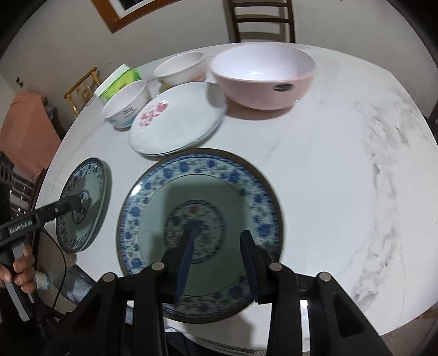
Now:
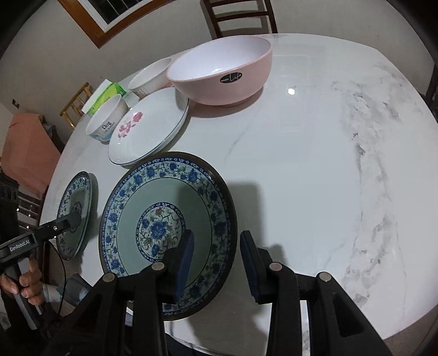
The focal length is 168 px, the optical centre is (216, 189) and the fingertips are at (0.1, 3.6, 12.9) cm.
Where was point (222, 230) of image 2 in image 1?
[266, 232]
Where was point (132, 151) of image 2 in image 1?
[158, 142]
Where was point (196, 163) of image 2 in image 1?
[241, 164]
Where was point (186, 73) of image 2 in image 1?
[231, 72]
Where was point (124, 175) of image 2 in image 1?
[151, 167]
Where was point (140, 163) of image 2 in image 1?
[171, 156]
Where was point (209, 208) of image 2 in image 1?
[252, 209]
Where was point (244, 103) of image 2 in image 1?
[278, 111]
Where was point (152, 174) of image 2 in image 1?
[185, 169]
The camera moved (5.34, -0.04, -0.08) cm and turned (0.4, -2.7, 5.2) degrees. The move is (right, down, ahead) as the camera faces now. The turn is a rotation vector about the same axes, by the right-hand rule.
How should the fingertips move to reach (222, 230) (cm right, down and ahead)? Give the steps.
Match in image 1: (266, 232)
Lens distortion: small
With the camera's turn undone = (266, 232) rotated by (-0.4, 2.7, -5.2) degrees = (279, 229)
Shift in x = 279 - 222 = 57 px
Pixels from centre = 279 - 216 = 63 px
Depth = (focal length × move right - pixels from centre × move ahead) / shift = (168 × 5.34 - 63 × (-0.08)) / 57 = (897.12 - (-5.04)) / 57 = 902.16 / 57 = 15.8 cm
Right of the camera = (x - centre x) × depth / focal length = (222 - 216) × 15.8 / 168 = 0.6 cm
Down from the camera = (y - centre y) × depth / focal length = (230 - 189) × 15.8 / 168 = 3.9 cm
From the fingertips = (right, down, depth) - fingertips = (0.6, 3.9, 15.8) - (0.1, 3.6, 12.9) = (0.5, 0.3, 2.9) cm
Is that point where the fingertips would close? no
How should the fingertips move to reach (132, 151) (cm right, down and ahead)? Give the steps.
Match in image 1: (158, 142)
Lens distortion: too large to triangulate
Depth by eye ≈ 26.5 cm
Right of the camera ≈ -14.7 cm
Down from the camera ≈ -6.7 cm
From the fingertips = (right, down, depth) - fingertips = (-14.7, -6.7, 26.5) - (0.1, 3.6, 12.9) = (-14.8, -10.3, 13.6) cm
Is that point where the fingertips would close? no
